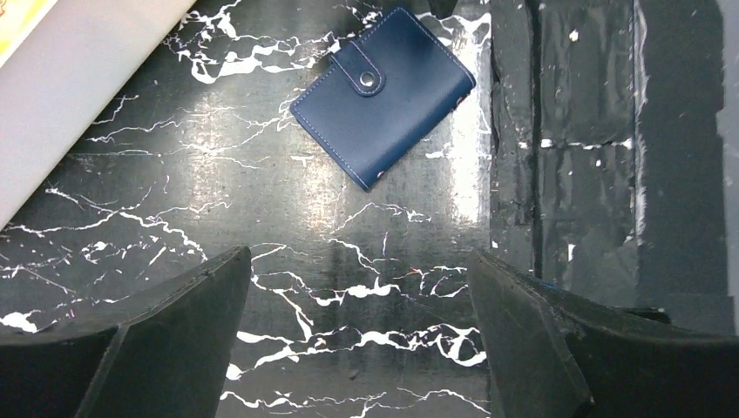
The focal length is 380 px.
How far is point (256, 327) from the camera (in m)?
0.267
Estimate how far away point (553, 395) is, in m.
0.080
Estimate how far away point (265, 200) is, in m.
0.269
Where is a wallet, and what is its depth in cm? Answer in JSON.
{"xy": [393, 83], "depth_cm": 24.9}
